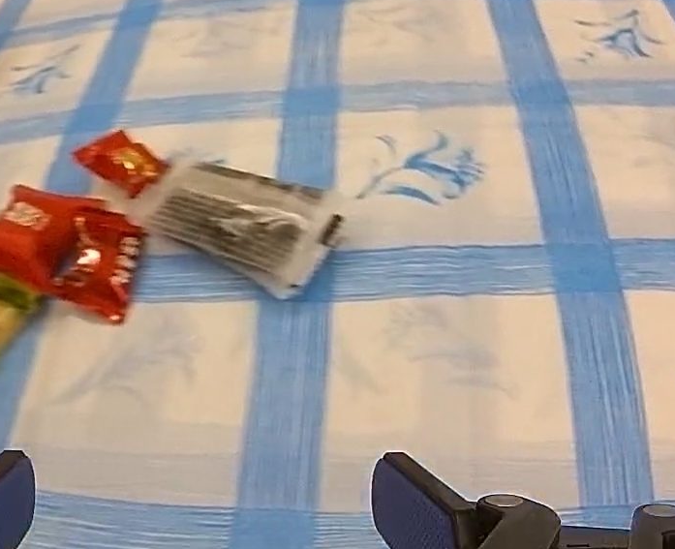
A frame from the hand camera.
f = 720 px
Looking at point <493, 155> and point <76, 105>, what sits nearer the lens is point <493, 155>.
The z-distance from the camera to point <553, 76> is 0.358m.
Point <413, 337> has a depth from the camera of 0.268m.
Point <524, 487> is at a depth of 0.227m.
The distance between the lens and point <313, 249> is 0.279m.
